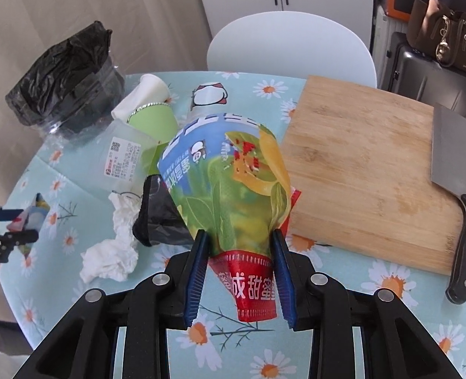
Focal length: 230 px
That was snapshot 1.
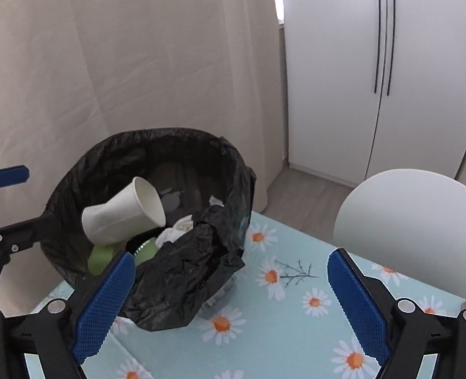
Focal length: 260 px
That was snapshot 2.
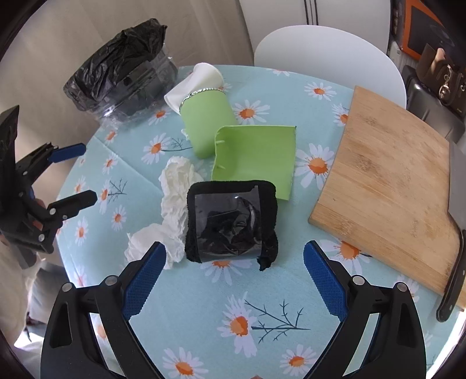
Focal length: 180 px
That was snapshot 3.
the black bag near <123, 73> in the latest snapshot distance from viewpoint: 7.9 inches
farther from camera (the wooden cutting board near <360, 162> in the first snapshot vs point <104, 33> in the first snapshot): Point <104, 33> in the first snapshot
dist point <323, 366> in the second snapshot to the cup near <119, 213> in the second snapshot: 12.0 inches
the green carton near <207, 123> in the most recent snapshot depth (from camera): 8.1 inches
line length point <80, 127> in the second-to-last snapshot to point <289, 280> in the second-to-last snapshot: 21.0 inches
